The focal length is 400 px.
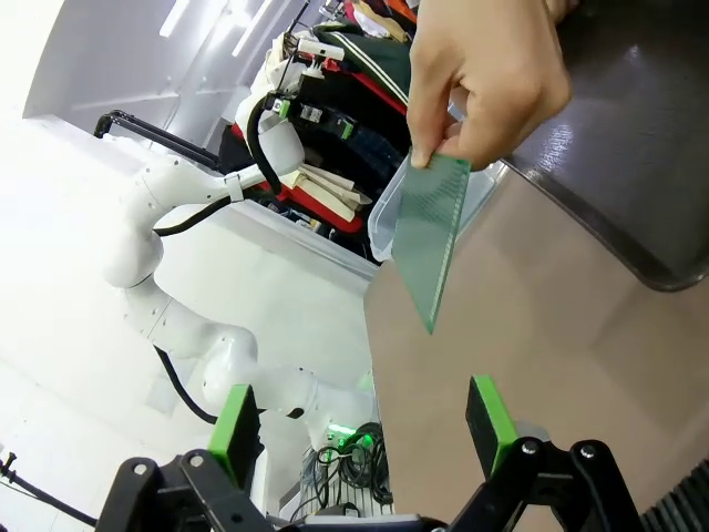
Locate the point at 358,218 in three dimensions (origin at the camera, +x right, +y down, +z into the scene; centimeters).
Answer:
(1.5, -27.9, 200.8)

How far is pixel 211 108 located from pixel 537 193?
5470mm

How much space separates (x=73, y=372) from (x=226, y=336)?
201.9cm

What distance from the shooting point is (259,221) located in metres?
2.028

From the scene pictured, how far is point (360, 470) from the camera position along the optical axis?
77.4cm

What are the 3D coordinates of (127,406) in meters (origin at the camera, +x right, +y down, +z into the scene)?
(-1.481, 0.860, 2.210)

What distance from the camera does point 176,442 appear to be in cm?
234.7

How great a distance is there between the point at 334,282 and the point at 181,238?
0.776 meters

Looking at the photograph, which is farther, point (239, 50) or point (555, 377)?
point (239, 50)

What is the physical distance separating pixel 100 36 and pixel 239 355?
2.241 m

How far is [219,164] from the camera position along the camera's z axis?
194.9 centimetres

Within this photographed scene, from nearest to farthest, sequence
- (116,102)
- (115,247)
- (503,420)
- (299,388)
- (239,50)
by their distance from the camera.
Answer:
(503,420) < (115,247) < (299,388) < (116,102) < (239,50)

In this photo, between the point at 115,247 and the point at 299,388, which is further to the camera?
the point at 299,388

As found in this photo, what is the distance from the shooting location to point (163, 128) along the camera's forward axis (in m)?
3.594

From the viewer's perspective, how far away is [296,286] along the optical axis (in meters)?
1.915

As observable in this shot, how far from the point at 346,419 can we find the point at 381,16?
3257 mm

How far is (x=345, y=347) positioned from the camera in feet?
6.734

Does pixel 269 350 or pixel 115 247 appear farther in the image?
pixel 269 350

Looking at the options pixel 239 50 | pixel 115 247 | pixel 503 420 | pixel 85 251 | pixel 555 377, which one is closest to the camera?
pixel 503 420

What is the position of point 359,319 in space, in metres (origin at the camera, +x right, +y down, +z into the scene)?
(0.021, 0.230, 2.006)

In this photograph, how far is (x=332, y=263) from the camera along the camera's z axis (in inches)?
82.77

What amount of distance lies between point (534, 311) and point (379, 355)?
35.7cm

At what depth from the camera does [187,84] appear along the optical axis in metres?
3.629
